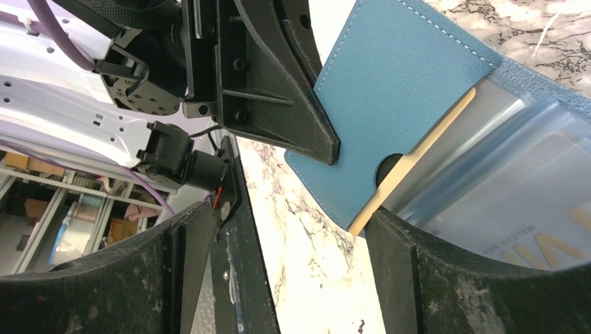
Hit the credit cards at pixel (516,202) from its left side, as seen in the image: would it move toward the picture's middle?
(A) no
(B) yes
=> A
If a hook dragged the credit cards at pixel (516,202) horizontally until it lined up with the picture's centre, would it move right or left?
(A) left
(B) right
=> A
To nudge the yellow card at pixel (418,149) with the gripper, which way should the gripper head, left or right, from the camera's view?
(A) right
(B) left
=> A
